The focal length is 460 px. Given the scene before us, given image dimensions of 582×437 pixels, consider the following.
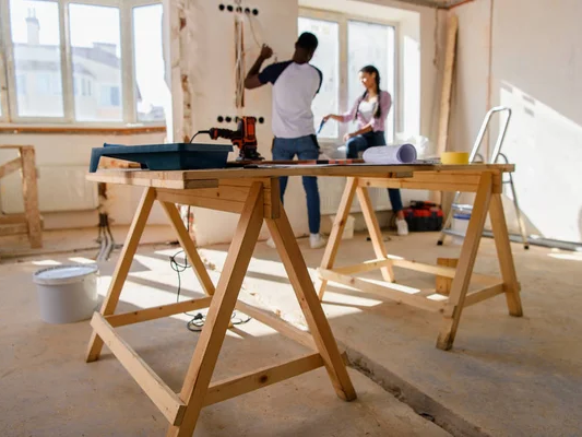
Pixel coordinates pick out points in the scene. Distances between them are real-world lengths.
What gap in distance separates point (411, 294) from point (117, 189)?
165 inches

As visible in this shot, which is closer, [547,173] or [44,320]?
[44,320]

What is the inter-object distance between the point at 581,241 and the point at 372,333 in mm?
2699

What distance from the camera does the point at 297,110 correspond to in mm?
3574

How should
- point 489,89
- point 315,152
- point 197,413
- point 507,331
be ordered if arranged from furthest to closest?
point 489,89, point 315,152, point 507,331, point 197,413

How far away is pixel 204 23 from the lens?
371cm

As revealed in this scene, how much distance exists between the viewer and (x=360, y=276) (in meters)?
2.91

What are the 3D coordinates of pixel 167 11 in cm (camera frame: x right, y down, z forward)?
(-97, -163, 366)

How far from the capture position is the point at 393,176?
5.45ft

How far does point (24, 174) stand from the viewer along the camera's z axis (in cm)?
380

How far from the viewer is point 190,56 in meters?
3.70

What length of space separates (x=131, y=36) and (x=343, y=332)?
4660 millimetres

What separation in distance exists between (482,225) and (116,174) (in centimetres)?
140

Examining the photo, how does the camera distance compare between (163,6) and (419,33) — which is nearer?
(163,6)

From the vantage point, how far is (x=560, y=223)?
384 cm

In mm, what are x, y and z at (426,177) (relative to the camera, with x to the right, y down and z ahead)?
(628, -190, 2131)

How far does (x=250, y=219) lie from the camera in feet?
3.93

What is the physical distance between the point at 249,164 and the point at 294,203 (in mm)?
2818

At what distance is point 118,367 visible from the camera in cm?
172

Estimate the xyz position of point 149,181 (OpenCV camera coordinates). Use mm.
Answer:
(-351, -90, 1148)

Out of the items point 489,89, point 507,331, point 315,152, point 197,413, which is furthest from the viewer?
point 489,89

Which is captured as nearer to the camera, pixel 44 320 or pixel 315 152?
pixel 44 320

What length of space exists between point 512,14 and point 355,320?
3509 mm
